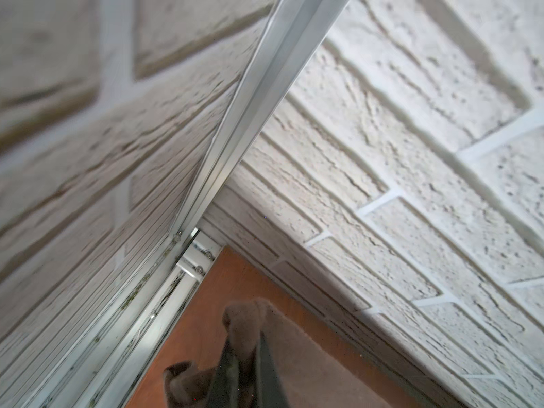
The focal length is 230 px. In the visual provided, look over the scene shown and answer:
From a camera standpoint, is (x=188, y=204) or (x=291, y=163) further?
(x=188, y=204)

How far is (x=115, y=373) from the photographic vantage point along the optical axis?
0.25 meters

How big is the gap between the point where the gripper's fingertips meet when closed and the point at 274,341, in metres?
0.01

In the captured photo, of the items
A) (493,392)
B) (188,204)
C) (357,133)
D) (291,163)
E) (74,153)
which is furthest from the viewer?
(493,392)

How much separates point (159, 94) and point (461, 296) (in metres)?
0.35

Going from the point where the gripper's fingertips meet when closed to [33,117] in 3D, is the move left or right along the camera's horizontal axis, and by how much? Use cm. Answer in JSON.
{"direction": "left", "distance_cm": 3.6}

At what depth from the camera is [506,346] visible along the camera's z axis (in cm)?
30.4

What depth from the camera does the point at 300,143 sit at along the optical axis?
0.745 feet

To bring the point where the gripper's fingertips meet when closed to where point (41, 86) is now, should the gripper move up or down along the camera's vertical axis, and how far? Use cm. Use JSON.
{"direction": "up", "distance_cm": 7.3}

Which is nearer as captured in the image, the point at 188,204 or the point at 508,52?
the point at 508,52

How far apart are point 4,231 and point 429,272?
0.33m

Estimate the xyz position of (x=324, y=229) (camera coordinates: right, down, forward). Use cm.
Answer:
(6.2, 2.9, 28.7)

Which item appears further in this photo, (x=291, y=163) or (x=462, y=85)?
(x=291, y=163)

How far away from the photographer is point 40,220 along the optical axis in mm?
64

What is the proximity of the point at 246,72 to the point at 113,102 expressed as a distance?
0.13m

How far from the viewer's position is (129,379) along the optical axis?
0.25 metres

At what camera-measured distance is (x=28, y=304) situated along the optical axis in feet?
0.30

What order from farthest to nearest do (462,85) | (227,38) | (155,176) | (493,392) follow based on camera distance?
(493,392) → (462,85) → (155,176) → (227,38)

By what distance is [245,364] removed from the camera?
72 mm

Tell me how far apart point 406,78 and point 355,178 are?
85mm

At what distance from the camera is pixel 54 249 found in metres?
0.08

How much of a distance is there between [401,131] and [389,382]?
0.47 m

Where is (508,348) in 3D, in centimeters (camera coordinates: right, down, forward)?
(28.1, 16.3, 30.3)

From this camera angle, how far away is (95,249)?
12.8cm

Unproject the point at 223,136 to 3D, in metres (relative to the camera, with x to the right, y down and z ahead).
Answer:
(-0.046, -0.059, 0.211)

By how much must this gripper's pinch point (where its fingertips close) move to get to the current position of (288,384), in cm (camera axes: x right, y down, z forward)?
(1.7, 2.4, 0.8)

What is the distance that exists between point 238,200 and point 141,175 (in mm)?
190
